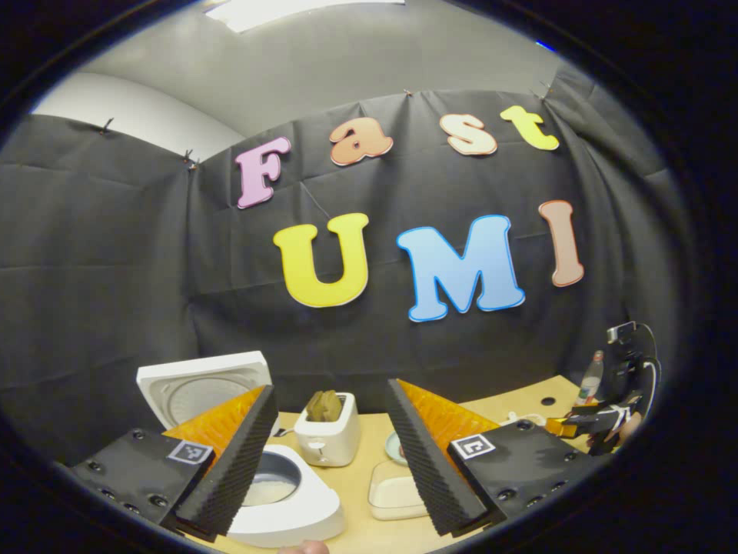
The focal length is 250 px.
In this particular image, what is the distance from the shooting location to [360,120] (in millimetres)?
828

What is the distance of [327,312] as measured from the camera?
0.811 meters

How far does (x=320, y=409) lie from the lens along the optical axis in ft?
1.854

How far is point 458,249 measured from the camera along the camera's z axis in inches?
28.53

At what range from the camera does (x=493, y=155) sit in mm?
674

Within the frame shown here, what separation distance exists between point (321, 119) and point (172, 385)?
1181 millimetres

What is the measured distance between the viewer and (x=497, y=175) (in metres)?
0.676

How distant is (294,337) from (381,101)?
1153 millimetres

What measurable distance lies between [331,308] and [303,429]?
1.487 feet

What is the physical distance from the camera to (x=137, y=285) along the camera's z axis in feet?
2.103

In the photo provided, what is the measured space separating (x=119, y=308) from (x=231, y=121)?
92.26 inches

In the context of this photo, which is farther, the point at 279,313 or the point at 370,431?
the point at 279,313

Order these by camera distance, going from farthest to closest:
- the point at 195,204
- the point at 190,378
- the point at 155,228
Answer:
the point at 195,204 → the point at 155,228 → the point at 190,378

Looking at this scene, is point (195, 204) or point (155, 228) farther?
point (195, 204)

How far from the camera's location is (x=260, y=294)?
86.0 cm

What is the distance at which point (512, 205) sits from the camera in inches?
26.07

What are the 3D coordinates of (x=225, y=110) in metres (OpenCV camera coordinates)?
(-1.252, -1.851, 1.521)

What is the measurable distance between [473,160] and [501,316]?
579mm

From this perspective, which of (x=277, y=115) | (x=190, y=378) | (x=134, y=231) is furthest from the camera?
(x=277, y=115)

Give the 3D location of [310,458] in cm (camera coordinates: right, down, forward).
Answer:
(-12.9, 56.8, 48.5)

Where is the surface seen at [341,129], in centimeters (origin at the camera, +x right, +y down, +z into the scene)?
(-8.2, -69.1, 84.2)

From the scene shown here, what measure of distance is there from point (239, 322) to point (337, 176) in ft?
2.485
